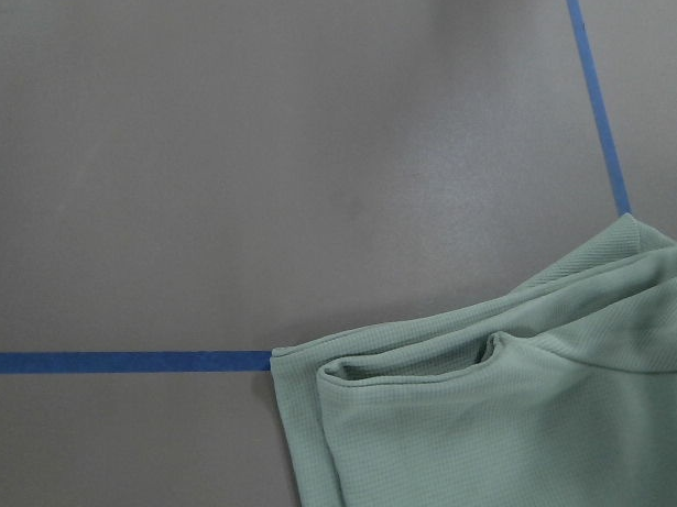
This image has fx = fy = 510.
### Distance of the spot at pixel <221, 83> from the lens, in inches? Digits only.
12

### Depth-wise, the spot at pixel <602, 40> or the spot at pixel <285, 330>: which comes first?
spot at pixel <285, 330>

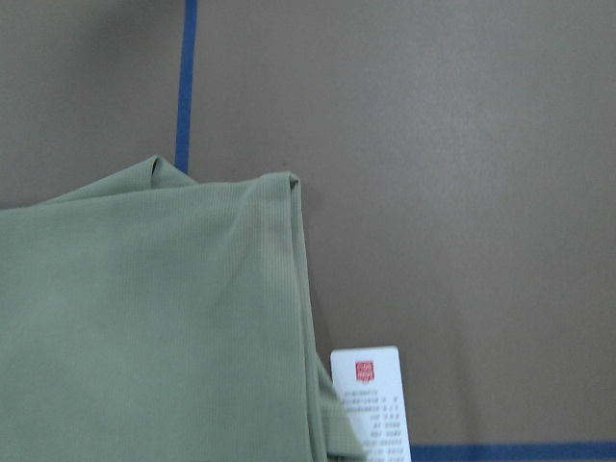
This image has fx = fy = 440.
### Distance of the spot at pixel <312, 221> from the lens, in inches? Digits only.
12

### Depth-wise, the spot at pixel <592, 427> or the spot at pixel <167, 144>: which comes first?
spot at pixel <592, 427>

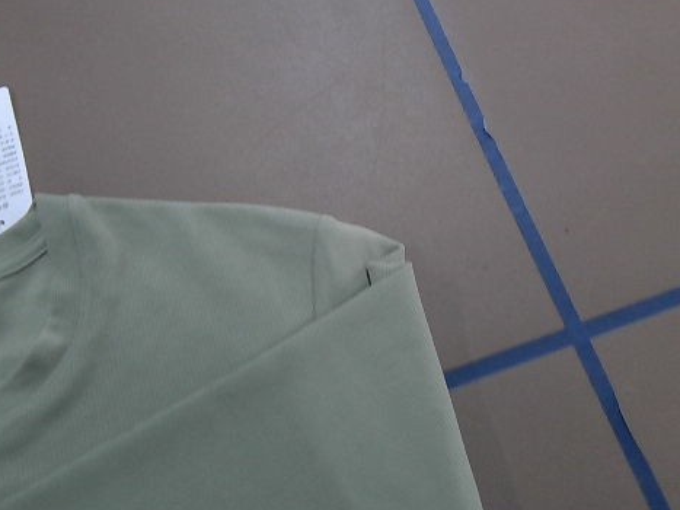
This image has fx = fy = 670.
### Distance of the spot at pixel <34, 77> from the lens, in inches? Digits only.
16

